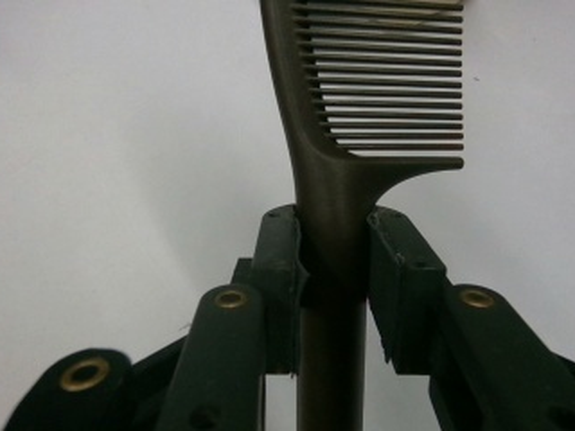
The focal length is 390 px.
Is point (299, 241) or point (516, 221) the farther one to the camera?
point (516, 221)

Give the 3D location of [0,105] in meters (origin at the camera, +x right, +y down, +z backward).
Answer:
(-0.164, -0.063, -0.227)

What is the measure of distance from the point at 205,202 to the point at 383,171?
0.127 m

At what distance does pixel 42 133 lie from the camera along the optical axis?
0.715 ft

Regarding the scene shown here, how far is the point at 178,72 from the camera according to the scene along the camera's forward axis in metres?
0.231

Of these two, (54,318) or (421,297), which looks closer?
(421,297)

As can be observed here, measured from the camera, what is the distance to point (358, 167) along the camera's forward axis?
0.088m

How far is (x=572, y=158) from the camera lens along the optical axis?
20.0cm

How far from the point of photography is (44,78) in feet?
0.764

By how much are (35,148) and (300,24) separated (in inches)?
7.39

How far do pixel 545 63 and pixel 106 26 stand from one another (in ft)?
0.882

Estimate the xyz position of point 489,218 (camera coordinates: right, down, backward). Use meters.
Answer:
(0.100, 0.001, -0.189)

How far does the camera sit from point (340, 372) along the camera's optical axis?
9.4 cm

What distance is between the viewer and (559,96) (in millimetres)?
215

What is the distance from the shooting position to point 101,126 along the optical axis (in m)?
0.218

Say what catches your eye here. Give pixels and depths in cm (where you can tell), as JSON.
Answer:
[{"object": "teeth", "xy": [390, 76]}, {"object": "handle", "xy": [333, 234], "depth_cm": 9.1}]

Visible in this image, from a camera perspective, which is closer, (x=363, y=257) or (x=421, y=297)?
(x=421, y=297)

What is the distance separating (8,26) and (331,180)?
27.1 centimetres
